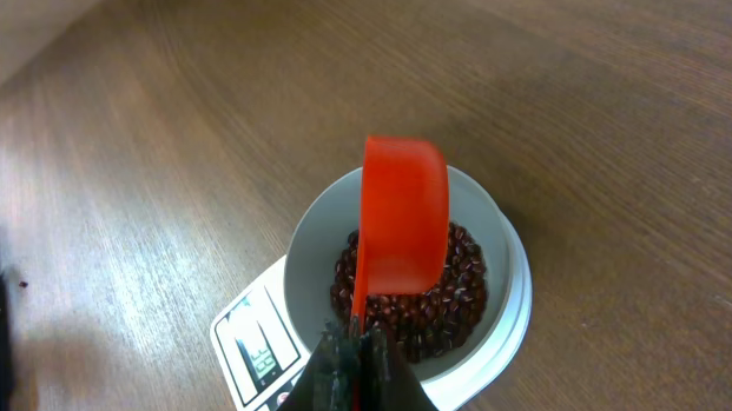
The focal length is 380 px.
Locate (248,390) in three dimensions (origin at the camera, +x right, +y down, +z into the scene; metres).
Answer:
(-0.082, 0.128, 0.264)

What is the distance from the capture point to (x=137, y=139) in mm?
475

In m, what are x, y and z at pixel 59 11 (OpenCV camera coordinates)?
(-0.572, -0.363, 0.701)

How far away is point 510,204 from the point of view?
0.274 m

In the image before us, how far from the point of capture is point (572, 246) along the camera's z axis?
9.76 inches

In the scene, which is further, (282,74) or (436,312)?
(282,74)

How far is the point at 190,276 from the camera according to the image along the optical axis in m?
0.348

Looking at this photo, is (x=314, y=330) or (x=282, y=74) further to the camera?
(x=282, y=74)

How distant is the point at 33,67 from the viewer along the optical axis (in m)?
0.697

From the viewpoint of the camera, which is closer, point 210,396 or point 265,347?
point 265,347

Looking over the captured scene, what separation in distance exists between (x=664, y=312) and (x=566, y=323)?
0.169ft

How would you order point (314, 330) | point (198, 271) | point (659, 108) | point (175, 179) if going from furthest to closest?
point (175, 179) → point (198, 271) → point (659, 108) → point (314, 330)

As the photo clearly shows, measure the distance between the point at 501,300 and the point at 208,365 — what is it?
234 millimetres

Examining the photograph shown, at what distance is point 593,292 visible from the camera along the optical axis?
0.232m

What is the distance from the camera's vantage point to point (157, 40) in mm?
571

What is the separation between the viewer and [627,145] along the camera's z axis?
0.863 feet

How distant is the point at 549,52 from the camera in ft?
1.046

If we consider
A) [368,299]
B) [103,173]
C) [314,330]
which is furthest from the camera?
[103,173]

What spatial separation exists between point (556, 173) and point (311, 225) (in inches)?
6.99

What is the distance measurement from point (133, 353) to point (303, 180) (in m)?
0.212

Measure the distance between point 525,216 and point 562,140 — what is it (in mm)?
67

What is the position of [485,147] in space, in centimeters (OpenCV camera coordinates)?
(9.4, -4.5, 30.1)

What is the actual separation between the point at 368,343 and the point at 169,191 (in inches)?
15.54
